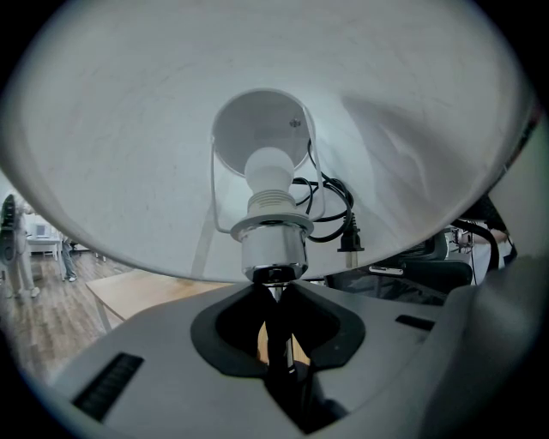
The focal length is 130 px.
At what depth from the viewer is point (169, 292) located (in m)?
0.54

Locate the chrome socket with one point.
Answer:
(274, 255)

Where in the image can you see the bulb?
(268, 168)
